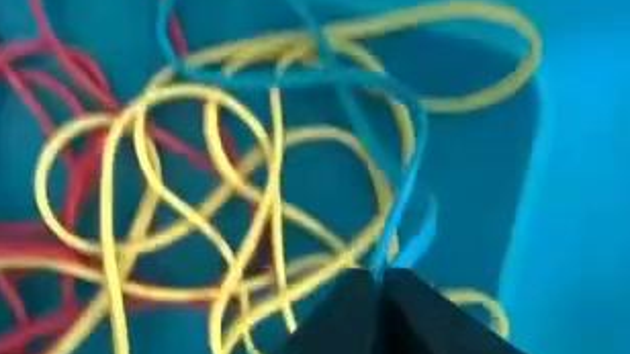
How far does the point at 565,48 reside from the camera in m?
0.15

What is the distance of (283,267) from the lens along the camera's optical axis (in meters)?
0.15

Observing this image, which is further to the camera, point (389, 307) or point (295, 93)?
point (295, 93)

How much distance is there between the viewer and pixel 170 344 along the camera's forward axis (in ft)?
0.48

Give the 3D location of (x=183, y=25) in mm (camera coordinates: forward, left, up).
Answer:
(141, 28, 32)

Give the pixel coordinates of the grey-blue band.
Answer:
(412,174)

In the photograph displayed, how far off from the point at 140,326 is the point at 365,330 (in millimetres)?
78

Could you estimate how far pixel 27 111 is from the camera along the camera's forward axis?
0.14 meters

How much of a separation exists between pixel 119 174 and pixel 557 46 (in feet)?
0.33

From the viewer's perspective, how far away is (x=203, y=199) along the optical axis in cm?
14.5

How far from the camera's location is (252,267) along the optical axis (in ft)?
0.49

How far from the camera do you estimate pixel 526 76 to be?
0.518ft

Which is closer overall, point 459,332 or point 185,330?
point 459,332

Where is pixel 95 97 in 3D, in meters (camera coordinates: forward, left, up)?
(0.137, 0.045, 0.016)

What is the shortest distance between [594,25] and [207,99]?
3.22 inches

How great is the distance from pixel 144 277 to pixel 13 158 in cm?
3.6

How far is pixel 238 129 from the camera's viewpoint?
146 millimetres
